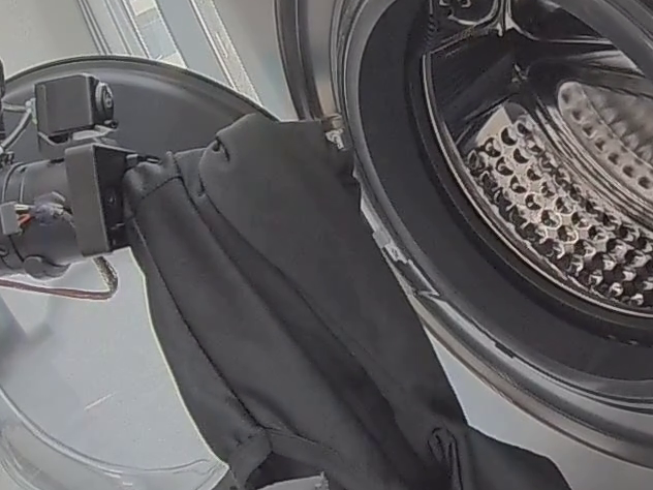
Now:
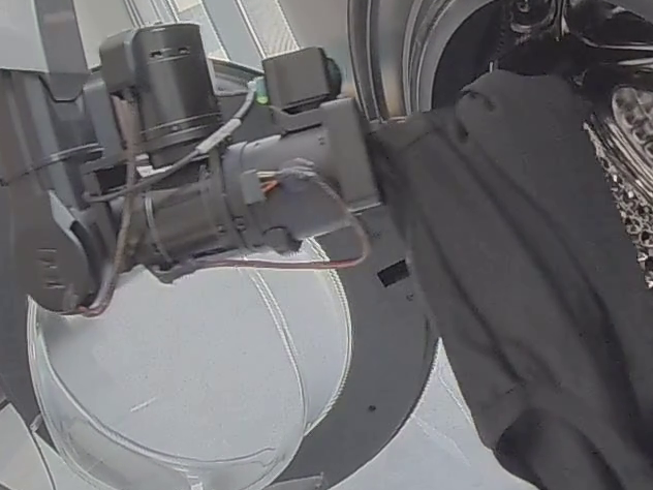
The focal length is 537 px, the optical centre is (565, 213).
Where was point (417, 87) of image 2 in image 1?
[346, 81]
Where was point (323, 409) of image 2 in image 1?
hidden
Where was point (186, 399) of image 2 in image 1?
[126, 407]
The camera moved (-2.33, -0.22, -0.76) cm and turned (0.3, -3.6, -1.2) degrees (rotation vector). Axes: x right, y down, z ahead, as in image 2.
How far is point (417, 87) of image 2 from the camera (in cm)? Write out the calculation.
In image 1: (346, 81)
Lens distortion: too large to triangulate
Depth ≈ 36.7 cm
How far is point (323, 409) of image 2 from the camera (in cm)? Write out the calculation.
In image 1: hidden, so can't triangulate
Depth ≈ 43.7 cm
